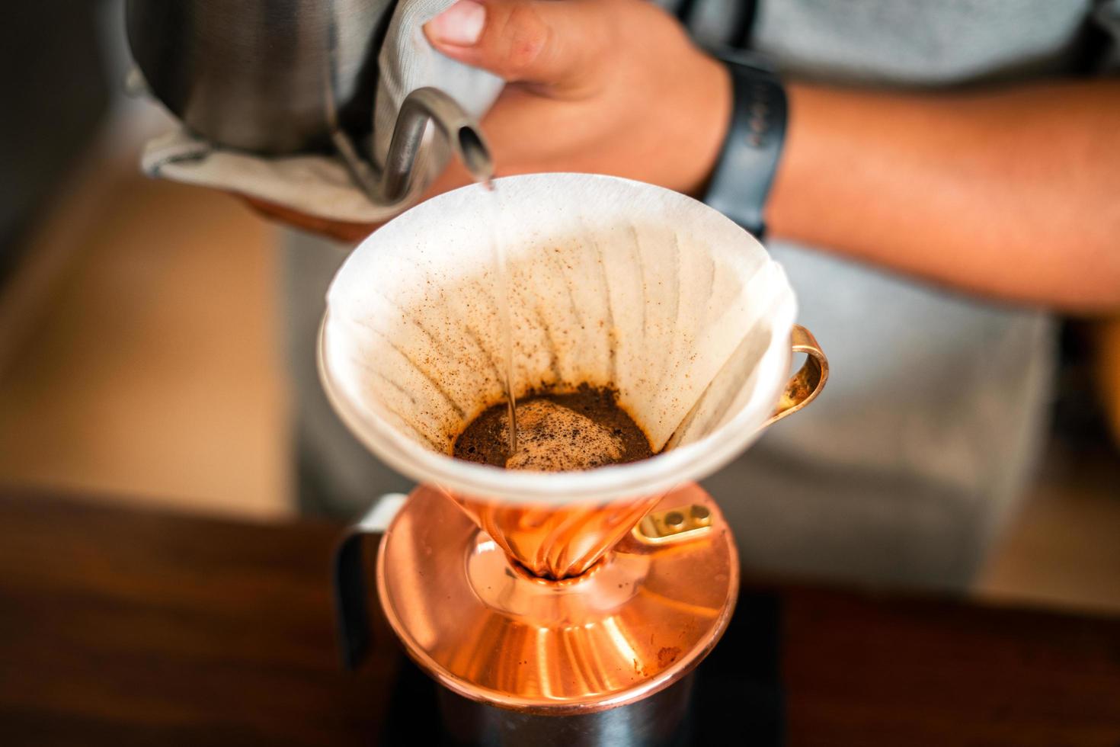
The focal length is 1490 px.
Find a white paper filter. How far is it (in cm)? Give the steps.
Position in the image: (566, 328)
Endpoints: (324, 331), (791, 325)
Size in the image = sqrt((791 - 324)**2 + (331 - 325)**2) = 467 px
True size ~ 11.6 cm
Distance from the camera = focal length * true size / size in the image = 1490 * 11.6 / 467 = 37.0 cm
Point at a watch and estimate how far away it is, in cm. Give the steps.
Position in the image: (748, 143)
Endpoints: (741, 224), (757, 59)
Size in the image = sqrt((757 - 741)**2 + (224 - 59)**2) = 166 px
True size ~ 5.7 cm
Distance from the camera = focal length * true size / size in the image = 1490 * 5.7 / 166 = 51.2 cm
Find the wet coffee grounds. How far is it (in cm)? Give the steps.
Position in the image: (555, 434)
Endpoints: (457, 438), (641, 429)
Size in the image = sqrt((641 - 457)**2 + (438 - 429)**2) = 184 px
True size ~ 4.7 cm
Distance from the camera = focal length * true size / size in the image = 1490 * 4.7 / 184 = 38.1 cm
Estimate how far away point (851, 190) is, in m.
0.543
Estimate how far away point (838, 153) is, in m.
0.536
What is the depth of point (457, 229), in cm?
37.1
